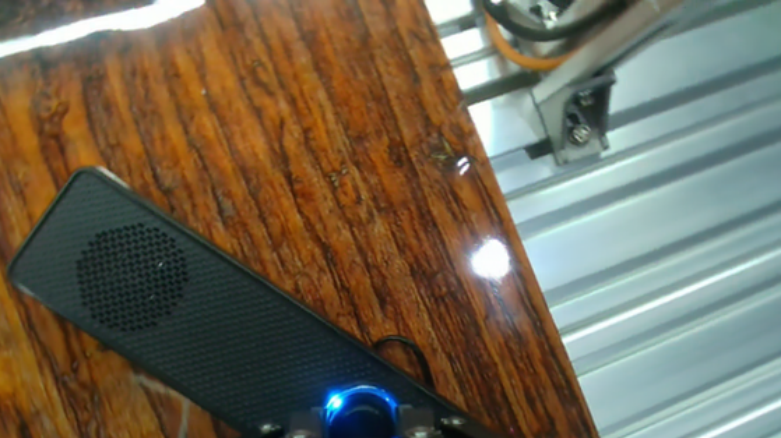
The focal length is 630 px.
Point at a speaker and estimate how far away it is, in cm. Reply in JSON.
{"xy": [112, 264], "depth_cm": 25.4}
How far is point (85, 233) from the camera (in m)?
0.253
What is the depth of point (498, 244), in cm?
34.1
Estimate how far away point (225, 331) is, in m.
0.257
